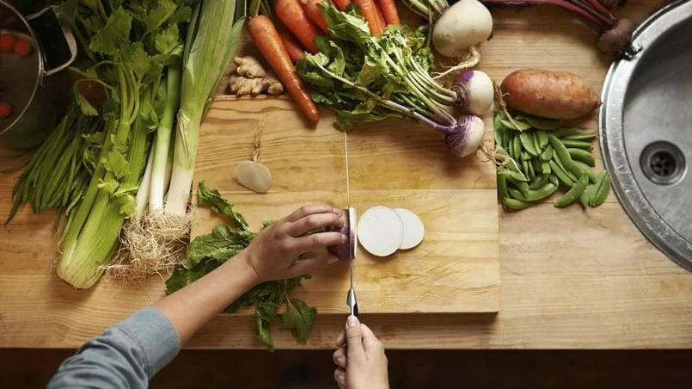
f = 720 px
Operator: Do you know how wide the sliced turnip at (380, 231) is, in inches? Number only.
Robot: 2.5
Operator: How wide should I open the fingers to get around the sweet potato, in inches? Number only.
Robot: 2.5
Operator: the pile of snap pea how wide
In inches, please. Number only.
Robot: 5.1
